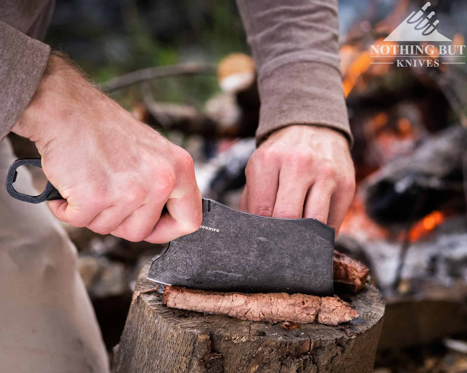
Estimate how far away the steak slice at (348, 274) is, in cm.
61.9
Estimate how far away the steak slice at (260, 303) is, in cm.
57.2
